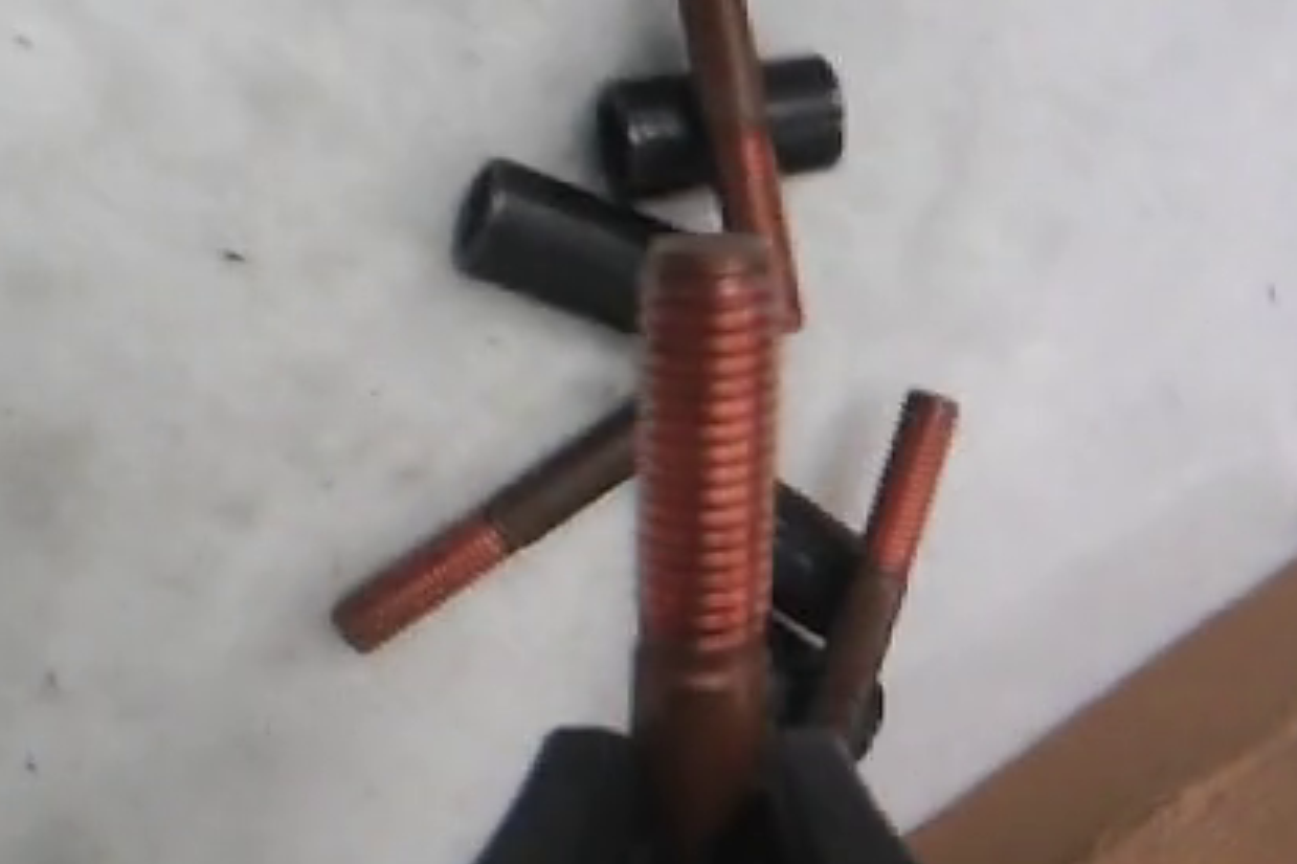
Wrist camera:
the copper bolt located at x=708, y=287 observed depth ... 4.1 inches
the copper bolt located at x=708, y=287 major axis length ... 1.6 inches
